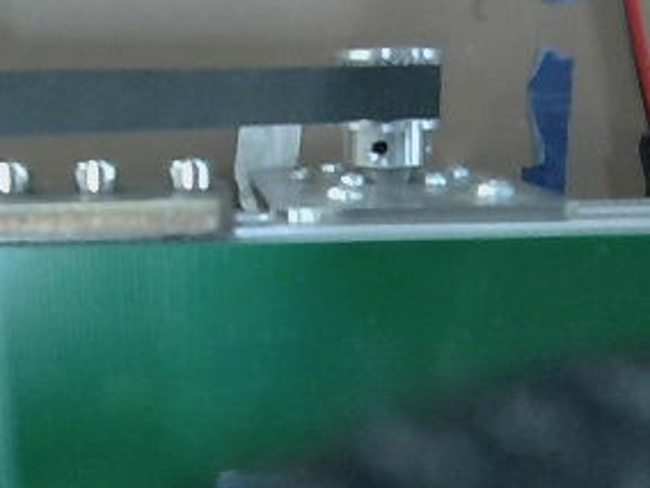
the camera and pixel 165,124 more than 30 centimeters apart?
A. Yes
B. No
B.
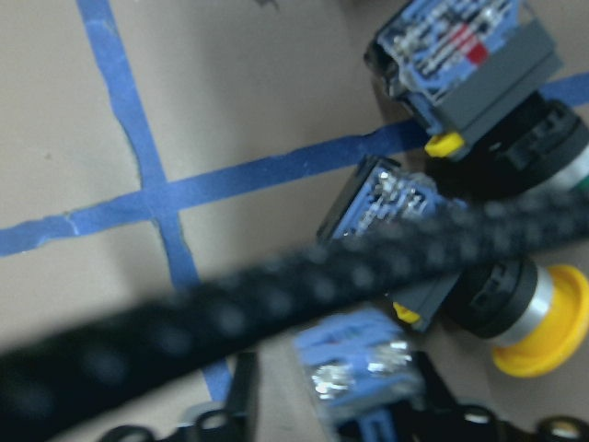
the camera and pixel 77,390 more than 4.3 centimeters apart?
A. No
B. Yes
B.
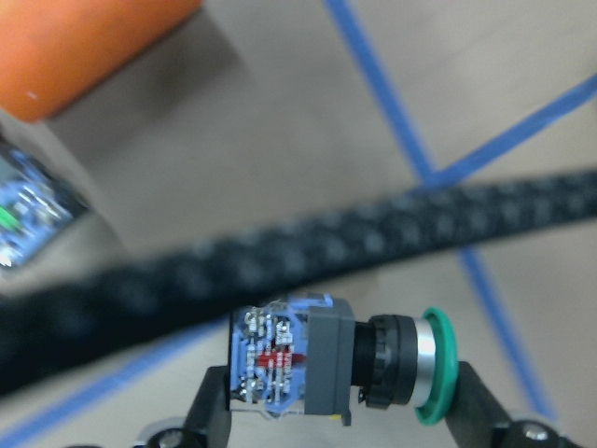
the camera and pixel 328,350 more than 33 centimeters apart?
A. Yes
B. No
B.
